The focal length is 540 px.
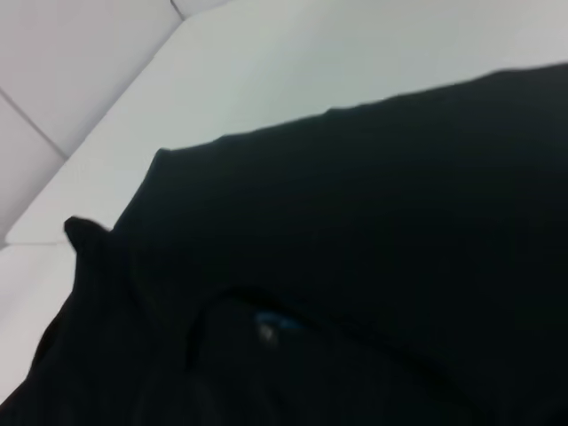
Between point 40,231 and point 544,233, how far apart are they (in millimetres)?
637

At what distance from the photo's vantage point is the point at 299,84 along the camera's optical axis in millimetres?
666

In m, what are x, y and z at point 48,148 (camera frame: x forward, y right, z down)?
(0.875, -0.388, -0.107)

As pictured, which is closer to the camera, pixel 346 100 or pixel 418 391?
pixel 418 391

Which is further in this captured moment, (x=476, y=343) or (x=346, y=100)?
(x=346, y=100)

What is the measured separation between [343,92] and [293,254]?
0.241m

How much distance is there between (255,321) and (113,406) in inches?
5.02

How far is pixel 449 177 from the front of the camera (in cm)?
41.9

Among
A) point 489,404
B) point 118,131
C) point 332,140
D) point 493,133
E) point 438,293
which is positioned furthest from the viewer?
point 118,131

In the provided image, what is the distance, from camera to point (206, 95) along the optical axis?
0.783 metres

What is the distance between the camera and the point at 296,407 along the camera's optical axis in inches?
13.61

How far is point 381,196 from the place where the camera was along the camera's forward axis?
17.35 inches

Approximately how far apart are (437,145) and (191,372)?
268 millimetres

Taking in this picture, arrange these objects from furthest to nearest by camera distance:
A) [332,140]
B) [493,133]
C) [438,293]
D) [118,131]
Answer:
[118,131] > [332,140] > [493,133] > [438,293]

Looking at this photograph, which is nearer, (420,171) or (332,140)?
(420,171)

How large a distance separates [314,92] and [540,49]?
244 millimetres

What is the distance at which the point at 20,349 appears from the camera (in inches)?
22.11

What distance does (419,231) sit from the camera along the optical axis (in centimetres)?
39.7

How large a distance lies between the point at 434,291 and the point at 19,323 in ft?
1.538

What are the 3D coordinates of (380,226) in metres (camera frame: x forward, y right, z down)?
(0.418, 0.071, 0.009)

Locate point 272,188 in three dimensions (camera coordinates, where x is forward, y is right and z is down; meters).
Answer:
(0.506, -0.016, -0.025)

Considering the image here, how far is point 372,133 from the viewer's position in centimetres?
50.5

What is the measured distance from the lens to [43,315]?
58.5 centimetres
